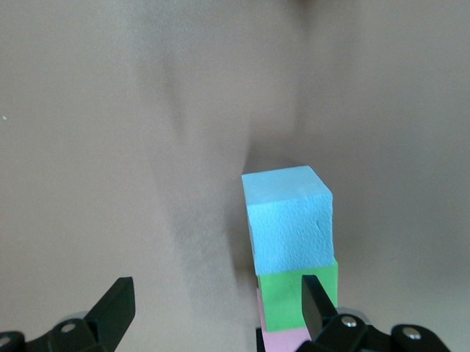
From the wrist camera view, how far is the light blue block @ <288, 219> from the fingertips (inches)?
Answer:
2.2 inches.
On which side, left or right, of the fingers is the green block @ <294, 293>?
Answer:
Right.
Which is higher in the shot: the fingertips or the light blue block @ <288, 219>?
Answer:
The light blue block @ <288, 219>.
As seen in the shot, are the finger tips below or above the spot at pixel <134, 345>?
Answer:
Above.
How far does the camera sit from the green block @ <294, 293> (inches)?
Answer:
7.5 inches.
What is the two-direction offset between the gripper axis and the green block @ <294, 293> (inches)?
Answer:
2.0 inches right, 0.9 inches down.
